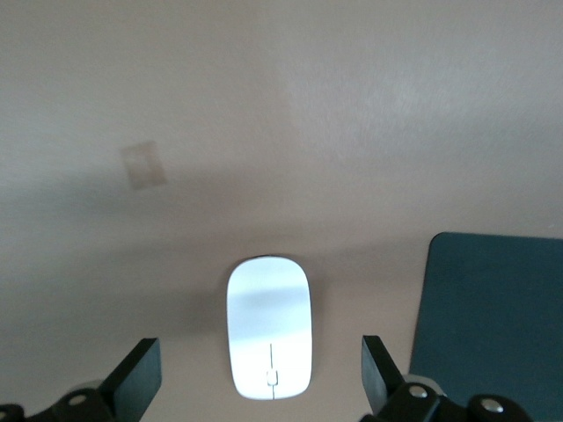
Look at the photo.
<question>How far the fingers are from the mouse (centimeters)? No need to be exact. Answer in JSON.</question>
<answer>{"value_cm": 8}</answer>
